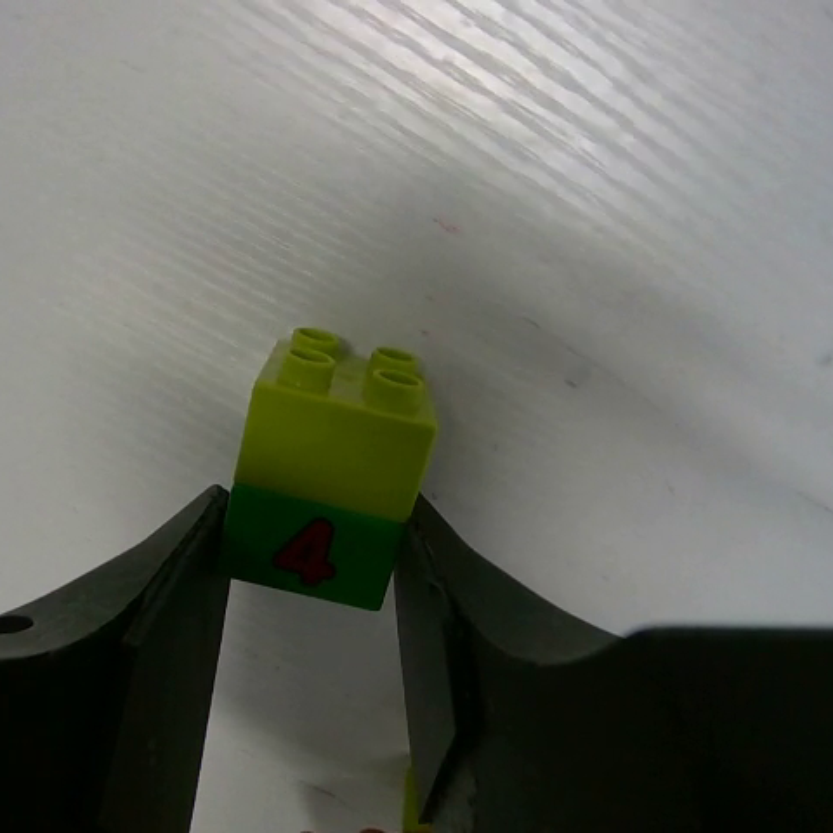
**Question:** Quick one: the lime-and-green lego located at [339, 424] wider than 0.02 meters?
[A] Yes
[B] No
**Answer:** [A] Yes

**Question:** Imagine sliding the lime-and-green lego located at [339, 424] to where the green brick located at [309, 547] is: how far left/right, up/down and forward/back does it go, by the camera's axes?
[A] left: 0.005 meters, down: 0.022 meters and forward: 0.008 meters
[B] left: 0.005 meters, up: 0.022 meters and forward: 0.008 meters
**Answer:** [A] left: 0.005 meters, down: 0.022 meters and forward: 0.008 meters

